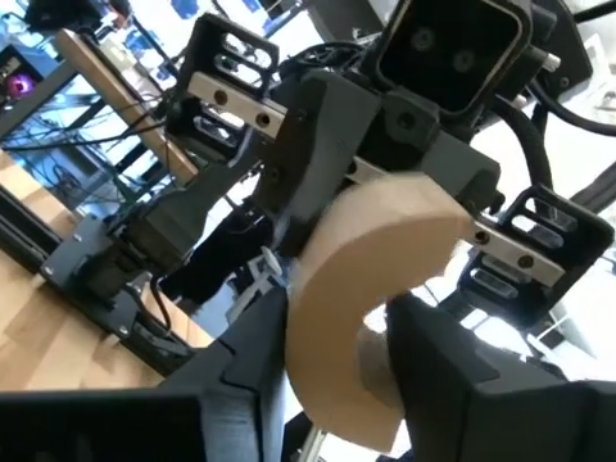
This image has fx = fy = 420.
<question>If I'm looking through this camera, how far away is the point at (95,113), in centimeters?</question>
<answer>253 centimeters.</answer>
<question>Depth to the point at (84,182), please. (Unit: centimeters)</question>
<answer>231 centimeters.</answer>
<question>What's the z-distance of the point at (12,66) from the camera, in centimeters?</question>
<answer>200 centimeters.</answer>
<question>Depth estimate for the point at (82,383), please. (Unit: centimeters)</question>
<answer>41 centimeters.</answer>
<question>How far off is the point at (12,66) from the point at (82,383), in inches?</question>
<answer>88 inches.</answer>
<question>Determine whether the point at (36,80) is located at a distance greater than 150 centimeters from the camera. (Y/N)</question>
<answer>Y.</answer>
